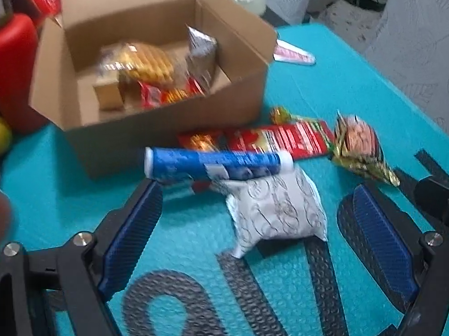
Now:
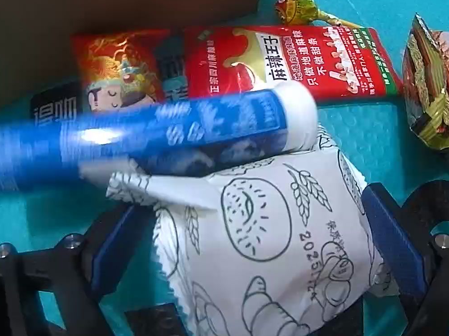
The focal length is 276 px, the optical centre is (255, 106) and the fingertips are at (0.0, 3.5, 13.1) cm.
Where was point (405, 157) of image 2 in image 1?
[341, 178]
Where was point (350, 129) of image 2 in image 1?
[310, 169]
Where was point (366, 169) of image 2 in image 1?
[319, 184]
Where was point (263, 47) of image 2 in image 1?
[265, 136]
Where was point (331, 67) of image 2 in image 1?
[298, 143]
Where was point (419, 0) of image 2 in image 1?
[355, 95]
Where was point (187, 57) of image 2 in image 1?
[229, 143]
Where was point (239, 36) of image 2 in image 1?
[254, 133]
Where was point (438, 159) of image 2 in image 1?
[361, 178]
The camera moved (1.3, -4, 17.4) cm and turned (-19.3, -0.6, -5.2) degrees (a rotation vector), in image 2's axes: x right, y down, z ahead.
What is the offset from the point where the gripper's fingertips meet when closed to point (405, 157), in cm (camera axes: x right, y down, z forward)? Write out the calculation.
In image 1: (341, 178)
Lens distortion: too large to triangulate
Depth by eye ≈ 14.0 cm
Right of the camera ≈ 8.7 cm
Down from the camera ≈ 2.9 cm
Offset = (right, down, depth) - fingertips = (8.7, 2.9, 14.0) - (0.0, 3.5, 13.1) = (8.7, -0.6, 0.9) cm
Would the fingertips close on that exact spot? no
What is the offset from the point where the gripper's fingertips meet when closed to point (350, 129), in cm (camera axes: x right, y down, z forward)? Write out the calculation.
In image 1: (310, 169)
Lens distortion: too large to triangulate
Depth by eye ≈ 14.4 cm
Right of the camera ≈ 5.2 cm
Down from the camera ≈ 1.3 cm
Offset = (right, down, depth) - fingertips = (5.2, 1.3, 14.4) - (0.0, 3.5, 13.1) = (5.2, -2.2, 1.3) cm
Would the fingertips close on that exact spot? no
